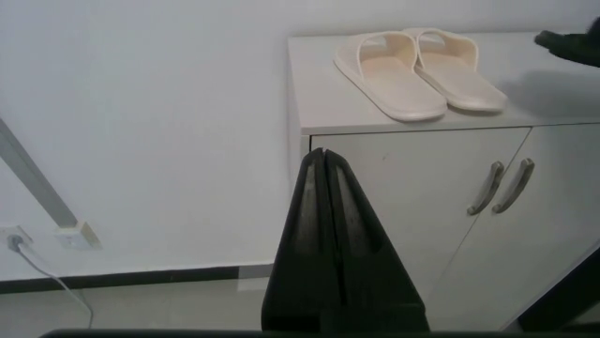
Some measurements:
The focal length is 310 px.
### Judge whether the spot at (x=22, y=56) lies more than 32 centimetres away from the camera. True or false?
True.

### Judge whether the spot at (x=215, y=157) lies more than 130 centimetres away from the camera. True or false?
False.

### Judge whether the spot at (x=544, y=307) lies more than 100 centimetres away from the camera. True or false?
False.

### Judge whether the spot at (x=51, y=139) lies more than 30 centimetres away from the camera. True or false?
True.

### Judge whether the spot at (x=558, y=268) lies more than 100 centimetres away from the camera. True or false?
False.

